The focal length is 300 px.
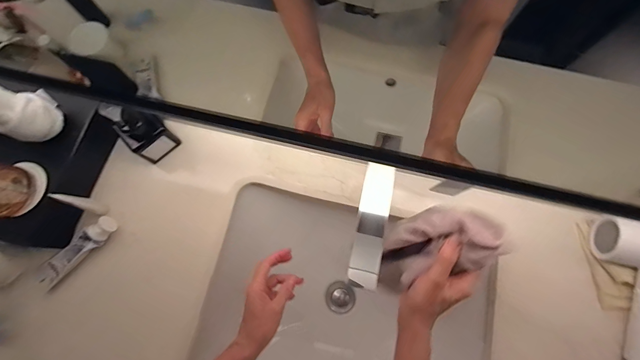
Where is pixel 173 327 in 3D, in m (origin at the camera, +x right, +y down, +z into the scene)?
(-0.241, 0.242, 0.496)

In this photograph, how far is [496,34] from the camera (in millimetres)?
445

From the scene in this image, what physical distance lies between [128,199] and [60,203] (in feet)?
0.314

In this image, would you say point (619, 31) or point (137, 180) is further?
point (619, 31)

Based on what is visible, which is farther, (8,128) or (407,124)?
(407,124)

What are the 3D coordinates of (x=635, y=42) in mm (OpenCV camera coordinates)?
(1242, -541, 1188)

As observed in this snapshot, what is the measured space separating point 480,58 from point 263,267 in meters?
0.445

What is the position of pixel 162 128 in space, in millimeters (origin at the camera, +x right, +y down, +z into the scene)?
(-259, -85, 496)

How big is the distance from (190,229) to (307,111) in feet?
0.969

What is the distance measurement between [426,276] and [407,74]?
1.468 ft

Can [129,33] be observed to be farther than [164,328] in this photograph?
Yes

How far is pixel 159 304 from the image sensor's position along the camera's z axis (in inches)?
20.07

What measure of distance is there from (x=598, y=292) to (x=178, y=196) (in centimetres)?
73.4

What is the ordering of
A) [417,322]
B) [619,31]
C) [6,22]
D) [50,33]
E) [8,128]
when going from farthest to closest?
[619,31]
[6,22]
[50,33]
[8,128]
[417,322]

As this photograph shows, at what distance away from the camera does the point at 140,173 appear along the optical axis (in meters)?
0.568

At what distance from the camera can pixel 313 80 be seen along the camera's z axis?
498 mm

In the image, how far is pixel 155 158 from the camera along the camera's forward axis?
532 mm

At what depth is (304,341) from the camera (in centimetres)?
57.3

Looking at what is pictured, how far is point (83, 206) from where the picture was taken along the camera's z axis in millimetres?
489

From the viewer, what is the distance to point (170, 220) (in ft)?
1.791

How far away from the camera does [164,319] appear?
0.502m

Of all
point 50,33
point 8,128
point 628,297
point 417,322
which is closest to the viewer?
point 417,322

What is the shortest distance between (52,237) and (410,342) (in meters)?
0.576
